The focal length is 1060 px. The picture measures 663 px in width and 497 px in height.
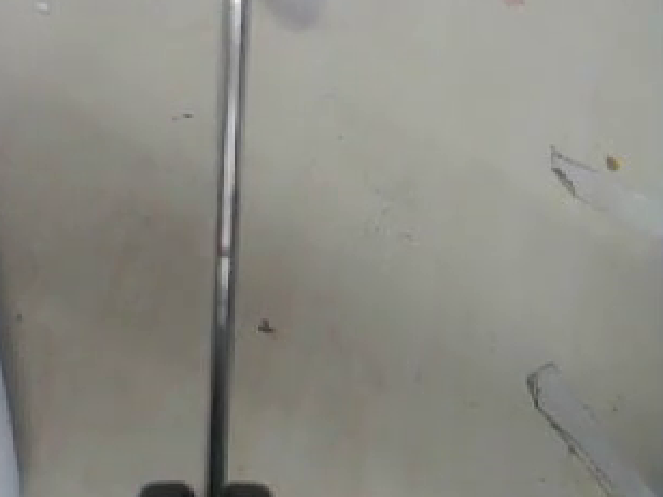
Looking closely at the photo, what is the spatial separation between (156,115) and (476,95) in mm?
143

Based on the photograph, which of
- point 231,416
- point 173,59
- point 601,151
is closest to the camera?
point 231,416

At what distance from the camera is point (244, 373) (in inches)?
11.35

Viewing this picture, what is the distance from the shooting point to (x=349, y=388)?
0.307 metres

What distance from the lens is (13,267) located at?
10.35 inches

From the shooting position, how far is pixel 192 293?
0.291 meters

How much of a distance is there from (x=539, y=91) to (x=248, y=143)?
0.492 feet

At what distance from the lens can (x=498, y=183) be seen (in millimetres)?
391

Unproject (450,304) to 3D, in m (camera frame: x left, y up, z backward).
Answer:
(-0.038, -0.018, -0.347)

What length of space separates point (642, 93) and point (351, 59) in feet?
0.508

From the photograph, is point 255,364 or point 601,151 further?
point 601,151

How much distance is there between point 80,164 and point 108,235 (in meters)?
0.023

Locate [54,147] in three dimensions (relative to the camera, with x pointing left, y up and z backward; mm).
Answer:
(77, 28, -289)

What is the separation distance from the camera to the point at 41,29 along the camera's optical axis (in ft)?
1.009

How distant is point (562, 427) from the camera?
34.7 centimetres

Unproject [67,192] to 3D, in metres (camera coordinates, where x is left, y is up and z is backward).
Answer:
(0.072, 0.015, -0.284)

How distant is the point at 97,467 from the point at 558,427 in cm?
15.9

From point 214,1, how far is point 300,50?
0.034m

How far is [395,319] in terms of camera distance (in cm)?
33.0

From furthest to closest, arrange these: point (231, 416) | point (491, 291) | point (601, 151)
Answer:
point (601, 151) → point (491, 291) → point (231, 416)

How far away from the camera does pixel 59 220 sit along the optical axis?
278 mm

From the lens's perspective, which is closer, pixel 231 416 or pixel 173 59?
pixel 231 416
